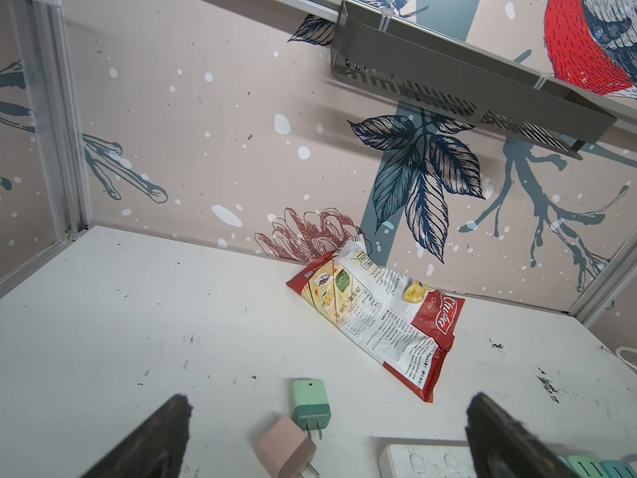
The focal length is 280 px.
Prompt: Is the loose green plug at (311, 403)'s width bigger than 6 centimetres? Write 1 for yes and 0 for no.
Response: 0

Prompt: Pick the nearer of the loose green plug at (311, 403) and the pink plug at (285, 453).
Response: Comparing how far the loose green plug at (311, 403) and the pink plug at (285, 453) are from the camera, the nearer is the pink plug.

